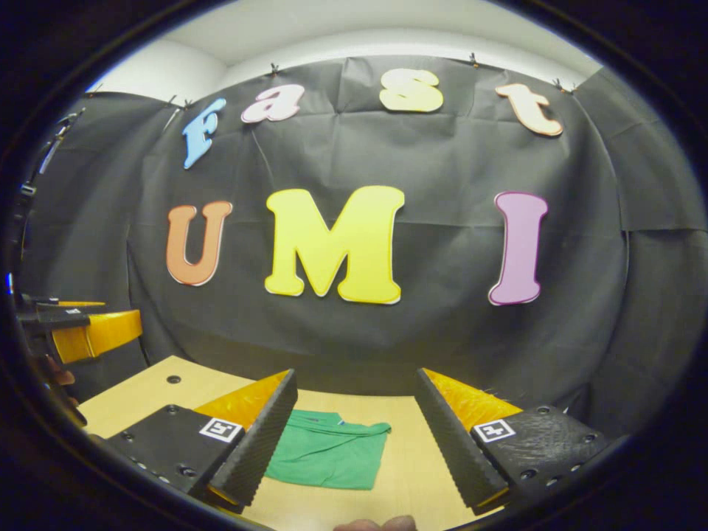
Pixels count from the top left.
the spot at pixel (497,167) camera range (inches): 20
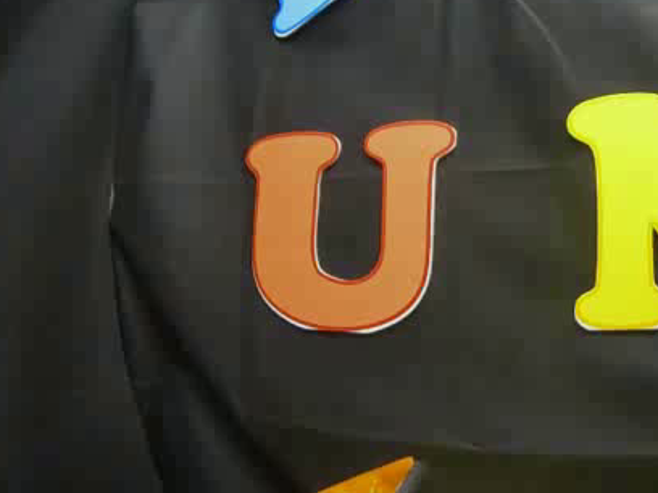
the spot at pixel (412,377) camera range (inches): 22
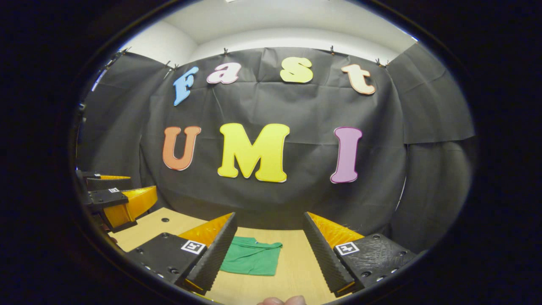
the spot at pixel (192,115) camera range (inches): 28
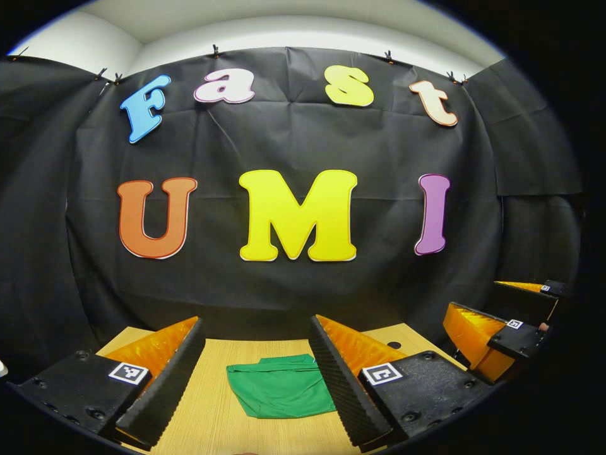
the spot at pixel (319,103) camera range (inches): 18
